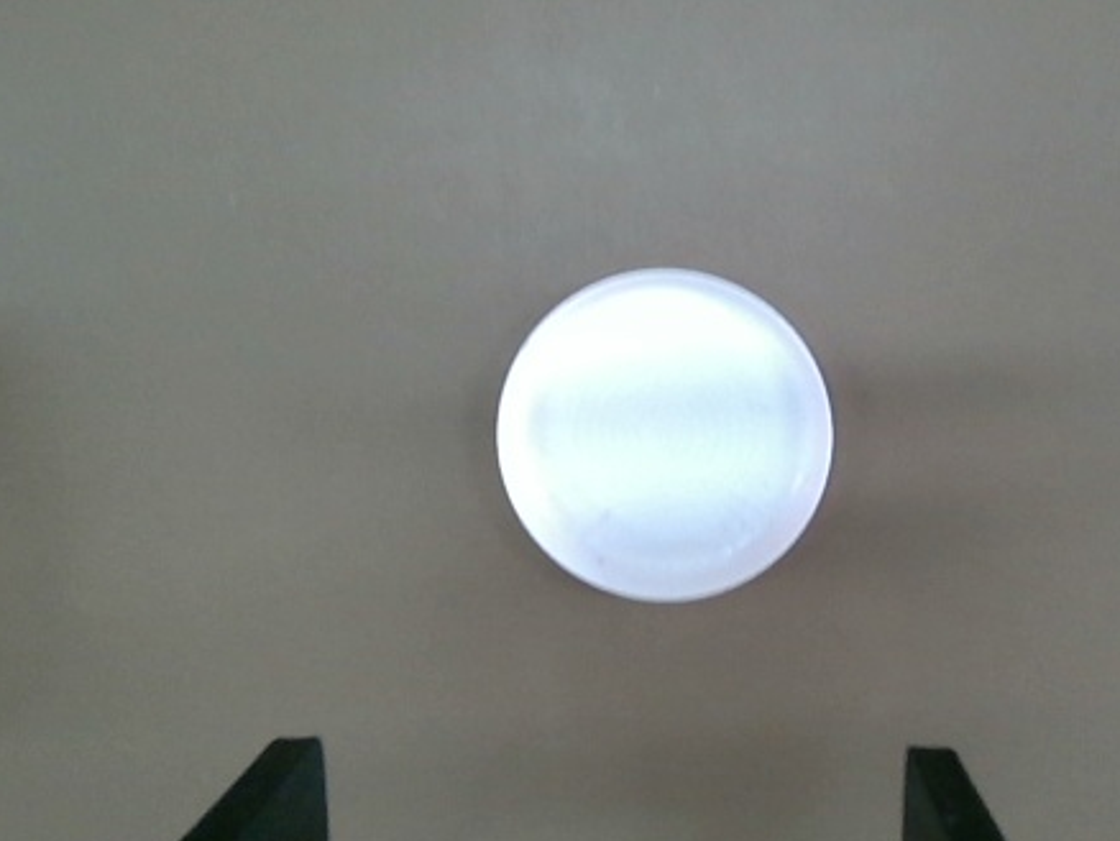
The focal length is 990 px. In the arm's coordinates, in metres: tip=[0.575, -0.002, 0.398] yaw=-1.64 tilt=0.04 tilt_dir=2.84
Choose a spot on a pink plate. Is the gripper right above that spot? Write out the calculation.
Pink plate: pixel (666, 438)
Going straight down, the gripper lands at: (670, 407)
Offset right in the image ~ -0.002 m
Offset up in the image ~ -0.018 m
Image right, in the arm's axes = (cos(yaw), sin(yaw)) = (cos(-1.64), sin(-1.64)) = (-0.069, -0.998)
Image up, in the arm's axes = (-sin(yaw), cos(yaw)) = (0.998, -0.069)
Move = offset right * image right + offset up * image up = -0.002 * (-0.069, -0.998) + (-0.018) * (0.998, -0.069) = (-0.018, 0.003) m
Target = tip + move = (0.575, -0.002) + (-0.018, 0.003) = (0.557, 0.001) m
Distance to move = sqrt((-0.018)**2 + 0.003**2) = 0.018 m
Lined up (within 0.02 m)? 0.018 < 0.02, so yes
